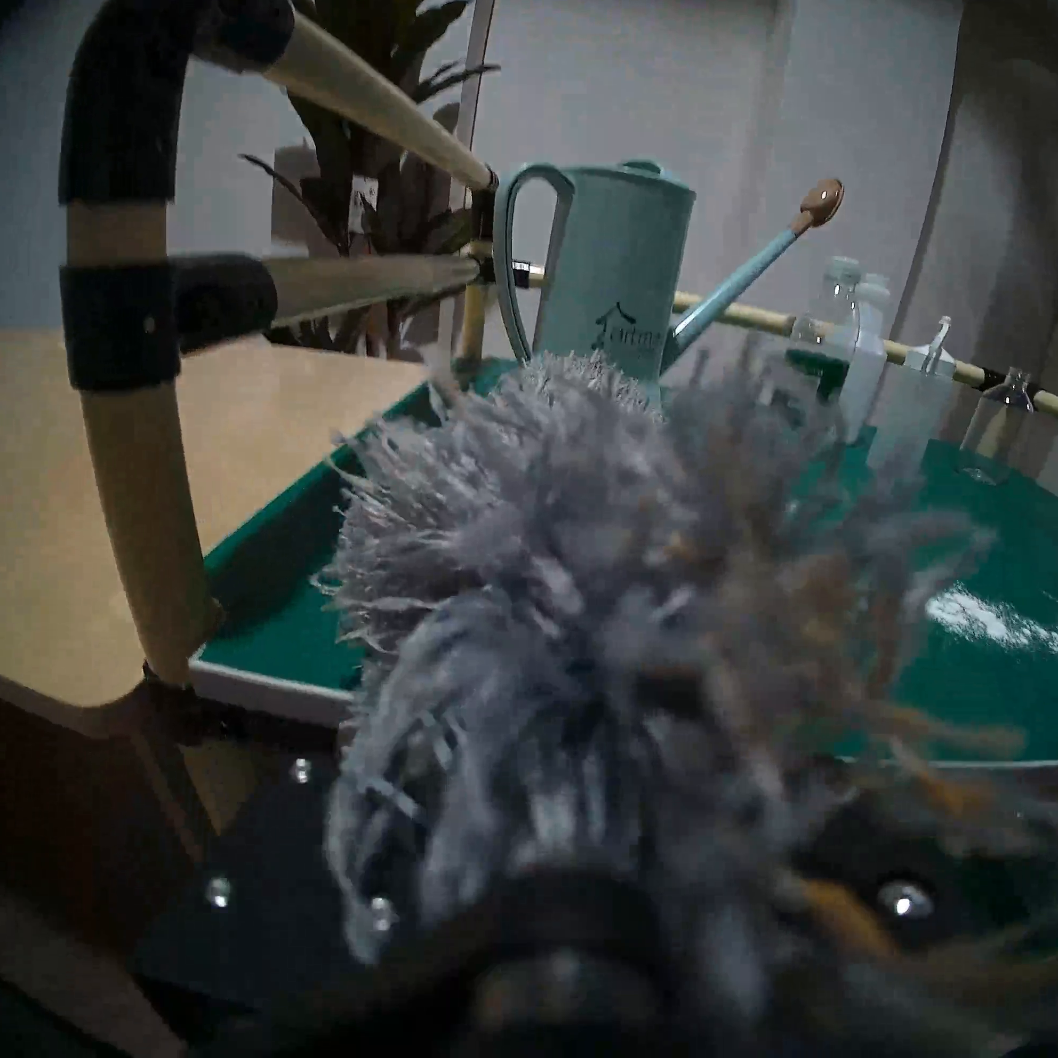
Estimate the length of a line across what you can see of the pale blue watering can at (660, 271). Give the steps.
Actual size ≈ 15.8 cm
Endpoints: (649, 384), (671, 176)
Apparent size = √((671 - 649)² + (384 - 176)²) = 209 px
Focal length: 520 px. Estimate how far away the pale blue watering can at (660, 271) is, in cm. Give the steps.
Depth = focal length × actual size / apparent size = 520 × 15.8 / 209 = 39.3 cm
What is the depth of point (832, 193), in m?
0.506
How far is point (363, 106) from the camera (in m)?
0.222
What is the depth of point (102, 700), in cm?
16.2
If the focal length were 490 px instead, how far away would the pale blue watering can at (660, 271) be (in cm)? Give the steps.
Depth = focal length × actual size / apparent size = 490 × 15.8 / 209 = 37.0 cm
